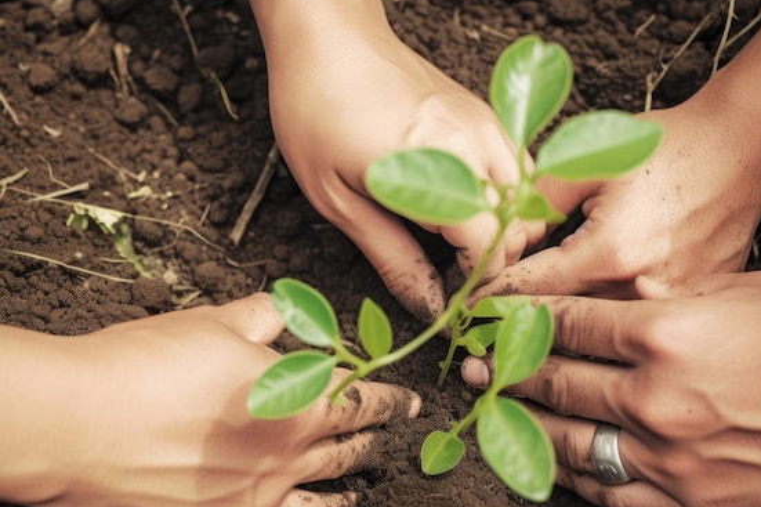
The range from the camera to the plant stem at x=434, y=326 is 0.418 metres.
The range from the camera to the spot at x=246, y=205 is 0.594 metres.
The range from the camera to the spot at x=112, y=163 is 0.601 metres.
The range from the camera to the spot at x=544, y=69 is 0.403 metres.
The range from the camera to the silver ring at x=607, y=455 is 0.498 metres.
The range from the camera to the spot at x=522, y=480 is 0.403 metres.
